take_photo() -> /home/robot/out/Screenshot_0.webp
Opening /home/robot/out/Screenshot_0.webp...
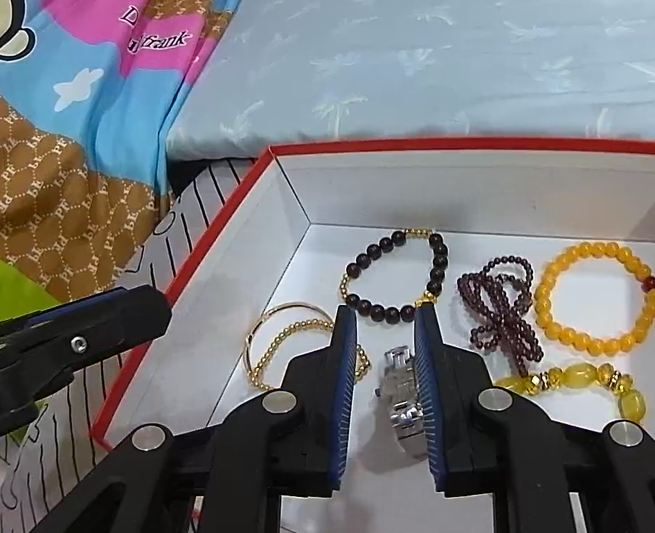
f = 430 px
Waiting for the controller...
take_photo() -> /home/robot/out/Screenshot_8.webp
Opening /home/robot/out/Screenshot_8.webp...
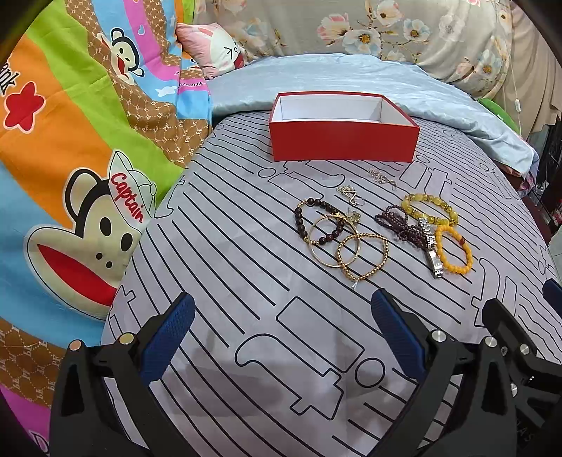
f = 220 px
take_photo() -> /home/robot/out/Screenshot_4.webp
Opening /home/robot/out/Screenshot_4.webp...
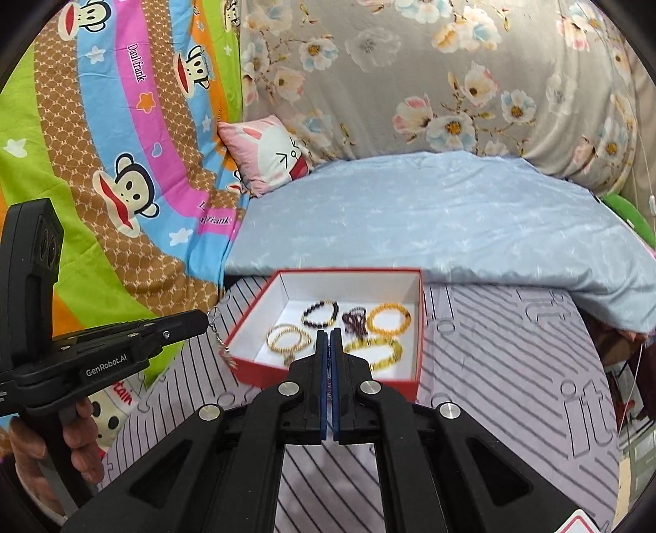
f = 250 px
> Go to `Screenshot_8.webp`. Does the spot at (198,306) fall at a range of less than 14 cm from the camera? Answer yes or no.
no
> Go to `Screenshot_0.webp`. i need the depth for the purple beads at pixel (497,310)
around 19.0 cm
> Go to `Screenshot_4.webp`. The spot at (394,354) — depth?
around 30.8 cm
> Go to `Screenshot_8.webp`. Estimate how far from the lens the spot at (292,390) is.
around 13.3 cm
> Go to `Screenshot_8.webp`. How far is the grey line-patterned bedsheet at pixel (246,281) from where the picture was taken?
around 20.2 cm
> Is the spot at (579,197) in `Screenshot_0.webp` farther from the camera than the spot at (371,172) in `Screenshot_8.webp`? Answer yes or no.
no
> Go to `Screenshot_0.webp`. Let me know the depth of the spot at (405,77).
around 29.2 cm
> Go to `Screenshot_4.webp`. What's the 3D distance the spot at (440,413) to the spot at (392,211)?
around 58.2 cm
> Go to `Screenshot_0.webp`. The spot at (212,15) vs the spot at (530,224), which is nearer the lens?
the spot at (530,224)
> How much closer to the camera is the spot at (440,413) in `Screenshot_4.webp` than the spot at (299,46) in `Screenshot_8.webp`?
82.3 cm
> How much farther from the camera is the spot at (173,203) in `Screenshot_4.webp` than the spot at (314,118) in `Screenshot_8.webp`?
14.6 cm
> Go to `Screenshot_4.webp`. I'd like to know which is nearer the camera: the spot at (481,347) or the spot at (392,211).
the spot at (481,347)
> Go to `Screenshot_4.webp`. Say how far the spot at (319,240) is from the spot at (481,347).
around 37.1 cm
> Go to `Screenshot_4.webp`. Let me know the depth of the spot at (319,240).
around 53.0 cm
